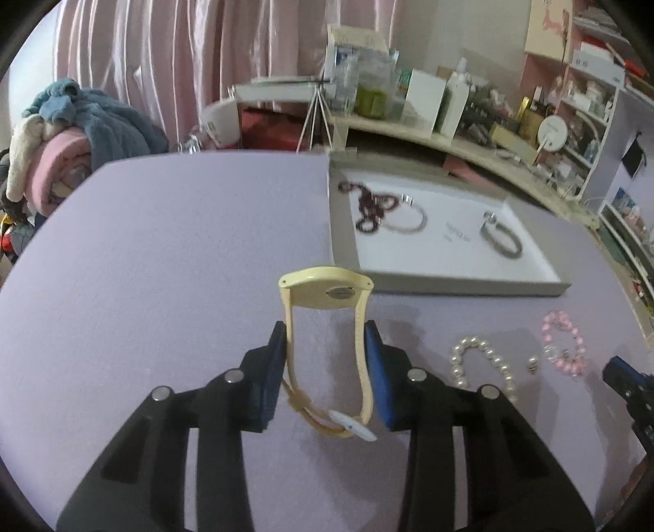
Distance from the point at (321, 59) to the point at (262, 70), in inches? Number only. 9.0
Tell me how far it is between the point at (381, 471) and the point at (444, 207). (Unit: inches) Number only. 11.9
How far apart, point to point, are the point at (153, 360) and the point at (256, 370), in inches? Number only. 4.5
What's the camera depth reading for the point at (153, 360), in inches? Number only. 5.2
How far away does the point at (256, 370) sit from the point where this was shot, in inches? Number only. 3.0
